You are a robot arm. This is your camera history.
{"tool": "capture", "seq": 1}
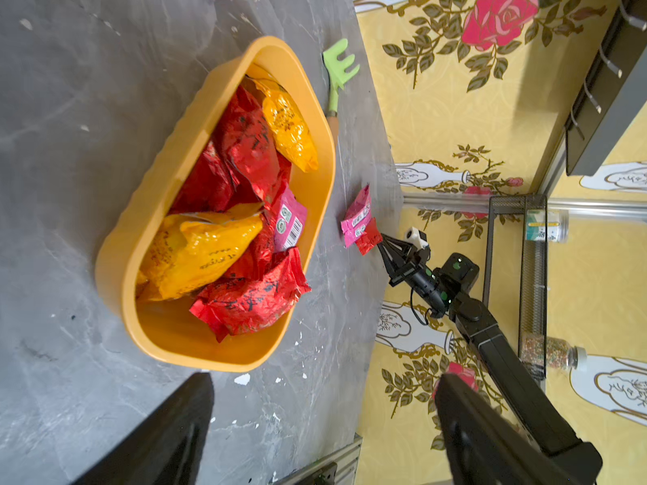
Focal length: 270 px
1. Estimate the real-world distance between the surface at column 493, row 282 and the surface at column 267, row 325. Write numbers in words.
seventy-eight centimetres
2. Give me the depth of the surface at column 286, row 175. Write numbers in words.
thirty centimetres
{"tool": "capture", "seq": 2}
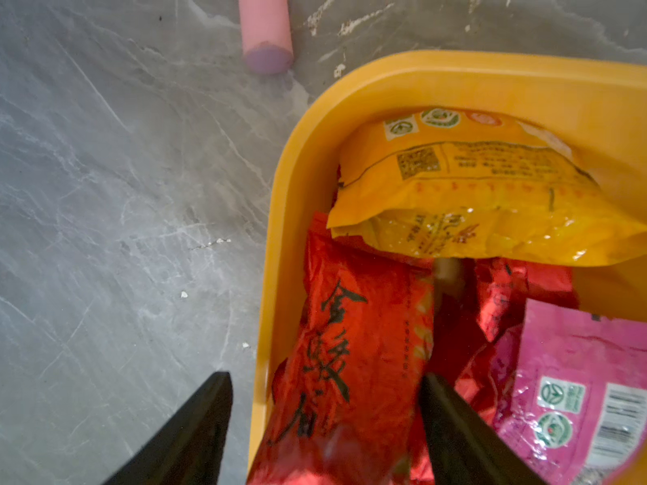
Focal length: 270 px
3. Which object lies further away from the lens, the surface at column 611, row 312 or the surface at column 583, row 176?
the surface at column 611, row 312
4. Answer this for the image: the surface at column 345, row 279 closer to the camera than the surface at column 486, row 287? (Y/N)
Y
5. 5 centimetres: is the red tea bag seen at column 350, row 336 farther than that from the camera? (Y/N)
Y
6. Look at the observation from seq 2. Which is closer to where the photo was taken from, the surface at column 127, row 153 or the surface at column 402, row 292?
the surface at column 402, row 292
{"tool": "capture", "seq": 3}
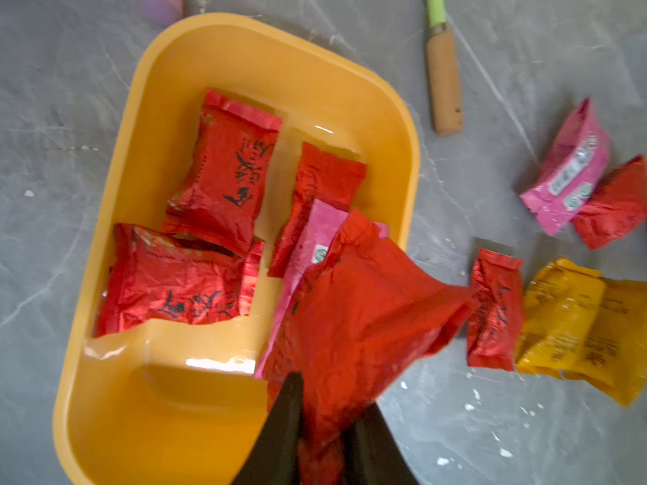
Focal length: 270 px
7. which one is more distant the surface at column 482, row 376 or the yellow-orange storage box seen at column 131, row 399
the surface at column 482, row 376
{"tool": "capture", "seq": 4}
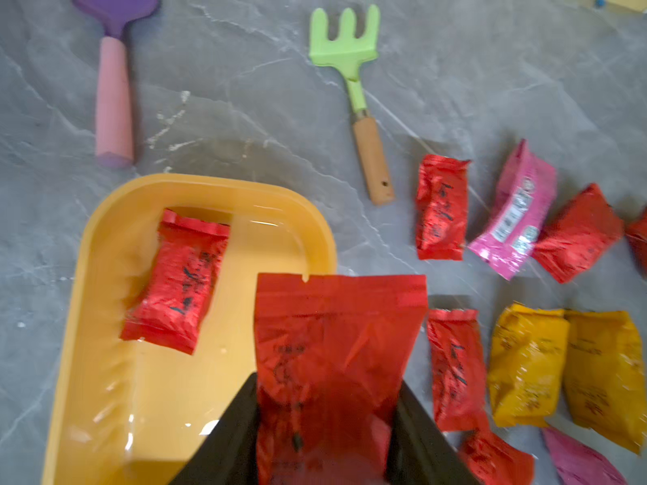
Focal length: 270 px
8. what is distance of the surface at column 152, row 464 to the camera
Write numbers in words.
twenty-two centimetres
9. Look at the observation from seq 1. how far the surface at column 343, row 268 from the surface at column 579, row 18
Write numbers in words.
fifty-five centimetres
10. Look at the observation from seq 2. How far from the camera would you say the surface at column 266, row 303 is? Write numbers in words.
ten centimetres
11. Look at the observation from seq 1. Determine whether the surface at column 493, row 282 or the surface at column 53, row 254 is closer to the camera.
the surface at column 53, row 254
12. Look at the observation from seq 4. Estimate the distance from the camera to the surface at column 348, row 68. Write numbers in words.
twenty-eight centimetres
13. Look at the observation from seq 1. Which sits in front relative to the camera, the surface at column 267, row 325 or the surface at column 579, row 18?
the surface at column 267, row 325
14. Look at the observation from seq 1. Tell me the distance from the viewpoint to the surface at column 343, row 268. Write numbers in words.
fifty-five centimetres
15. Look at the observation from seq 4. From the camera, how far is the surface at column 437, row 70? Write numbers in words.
thirty-one centimetres
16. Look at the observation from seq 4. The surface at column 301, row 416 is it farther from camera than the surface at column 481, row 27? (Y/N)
N
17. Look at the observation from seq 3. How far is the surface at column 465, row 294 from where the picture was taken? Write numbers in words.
seven centimetres
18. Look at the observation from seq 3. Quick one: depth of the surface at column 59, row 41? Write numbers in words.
seventeen centimetres
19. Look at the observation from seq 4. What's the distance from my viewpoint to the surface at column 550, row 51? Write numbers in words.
thirty-four centimetres
